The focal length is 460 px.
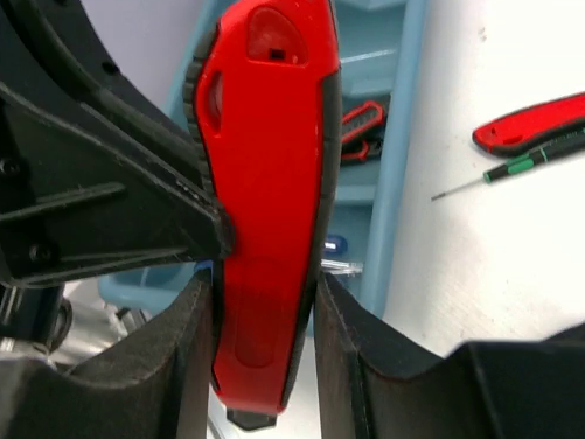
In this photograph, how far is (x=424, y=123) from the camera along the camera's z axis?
479 millimetres

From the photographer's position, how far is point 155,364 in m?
0.074

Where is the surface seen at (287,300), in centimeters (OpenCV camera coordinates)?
(-0.2, 2.4, 13.6)

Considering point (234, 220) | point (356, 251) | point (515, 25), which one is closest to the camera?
point (234, 220)

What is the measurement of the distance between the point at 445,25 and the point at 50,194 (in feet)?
1.641

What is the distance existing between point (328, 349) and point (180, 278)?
17.34 inches

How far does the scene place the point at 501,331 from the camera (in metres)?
0.368

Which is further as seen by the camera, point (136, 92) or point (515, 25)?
point (515, 25)

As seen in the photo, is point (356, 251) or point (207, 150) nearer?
point (207, 150)

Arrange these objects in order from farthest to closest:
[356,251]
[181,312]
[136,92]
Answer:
1. [356,251]
2. [136,92]
3. [181,312]

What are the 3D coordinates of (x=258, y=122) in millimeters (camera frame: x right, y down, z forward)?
(-8, -24, 112)

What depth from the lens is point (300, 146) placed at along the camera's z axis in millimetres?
114

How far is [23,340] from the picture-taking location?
396 millimetres

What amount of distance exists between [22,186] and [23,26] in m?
0.057

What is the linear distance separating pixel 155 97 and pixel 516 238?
0.544m

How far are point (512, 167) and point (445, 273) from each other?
11.0cm

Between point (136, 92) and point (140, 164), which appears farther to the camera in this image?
point (136, 92)

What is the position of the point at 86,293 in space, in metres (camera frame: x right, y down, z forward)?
(-0.253, 0.091, 0.553)

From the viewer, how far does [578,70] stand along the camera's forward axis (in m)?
0.431

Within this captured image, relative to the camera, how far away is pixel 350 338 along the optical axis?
0.089 m

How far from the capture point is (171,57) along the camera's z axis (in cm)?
67.6

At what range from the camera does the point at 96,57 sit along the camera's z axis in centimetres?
16.1

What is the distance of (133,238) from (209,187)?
32 millimetres
